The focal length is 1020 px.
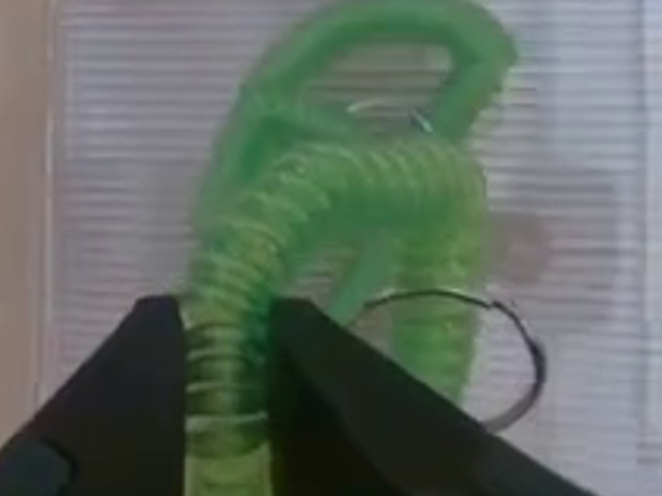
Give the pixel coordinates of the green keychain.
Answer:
[309, 243]

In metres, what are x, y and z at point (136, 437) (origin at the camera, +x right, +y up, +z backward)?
(-0.014, -0.014, -0.073)

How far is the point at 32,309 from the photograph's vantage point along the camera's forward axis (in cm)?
22.7

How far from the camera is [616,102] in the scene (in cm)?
22.0

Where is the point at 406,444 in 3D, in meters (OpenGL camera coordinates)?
(0.005, -0.014, -0.076)

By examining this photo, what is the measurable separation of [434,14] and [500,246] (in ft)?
0.16

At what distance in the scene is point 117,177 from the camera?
0.22m

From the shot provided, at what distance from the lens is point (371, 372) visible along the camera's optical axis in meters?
0.09

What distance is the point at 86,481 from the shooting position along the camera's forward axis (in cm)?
6.6

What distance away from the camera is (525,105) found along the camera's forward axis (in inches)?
8.68

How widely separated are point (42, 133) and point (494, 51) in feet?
0.32

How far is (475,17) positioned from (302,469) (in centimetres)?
14.5

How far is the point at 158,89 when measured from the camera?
0.22m

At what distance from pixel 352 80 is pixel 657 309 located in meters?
0.08

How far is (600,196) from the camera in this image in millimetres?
222
